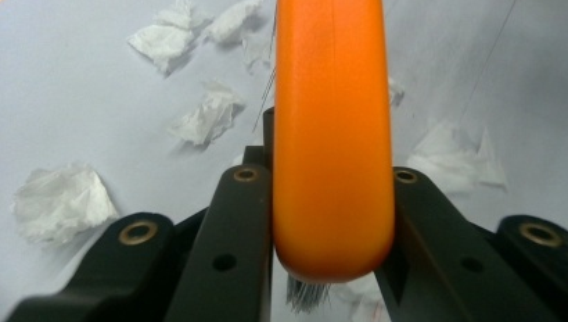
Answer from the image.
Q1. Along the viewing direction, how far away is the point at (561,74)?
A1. 23.6 centimetres from the camera.

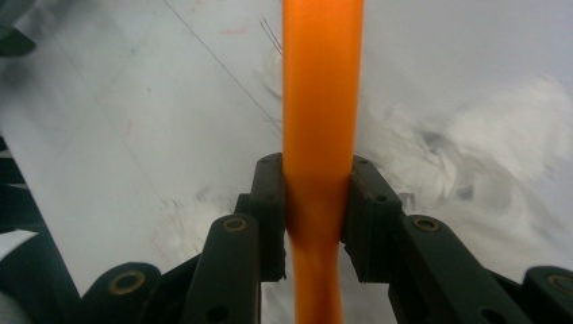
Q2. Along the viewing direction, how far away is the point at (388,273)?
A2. 7.9 centimetres from the camera.

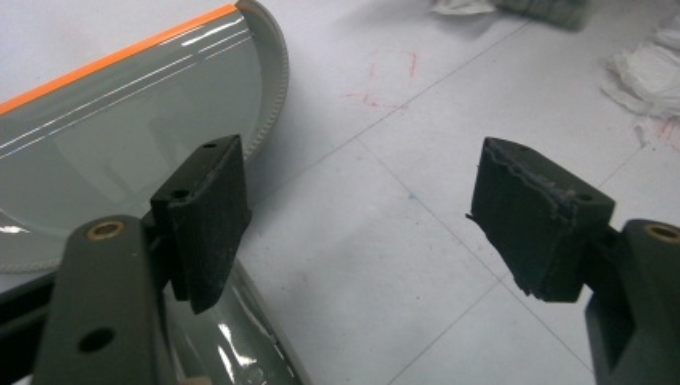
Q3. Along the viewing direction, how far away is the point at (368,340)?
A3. 13.2 centimetres from the camera.

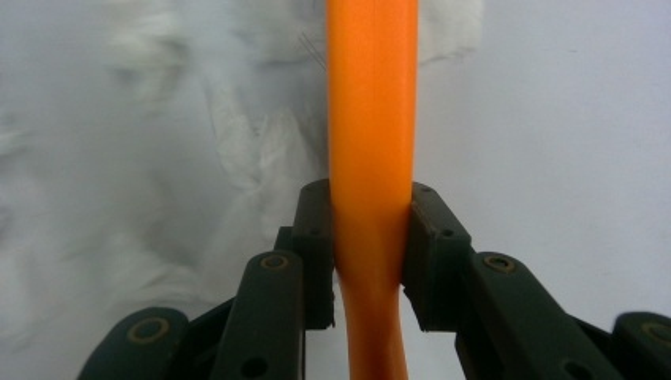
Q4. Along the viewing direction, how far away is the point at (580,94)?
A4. 17.6 centimetres from the camera.

